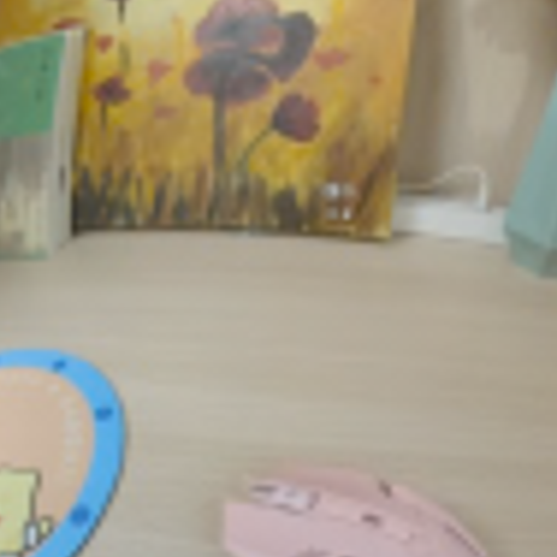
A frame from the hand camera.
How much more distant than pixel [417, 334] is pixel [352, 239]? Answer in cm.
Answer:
14.3 centimetres.
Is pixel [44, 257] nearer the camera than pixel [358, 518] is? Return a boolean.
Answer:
False
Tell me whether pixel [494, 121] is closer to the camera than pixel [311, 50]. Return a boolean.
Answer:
False
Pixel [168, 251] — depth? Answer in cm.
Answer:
48.5 centimetres.
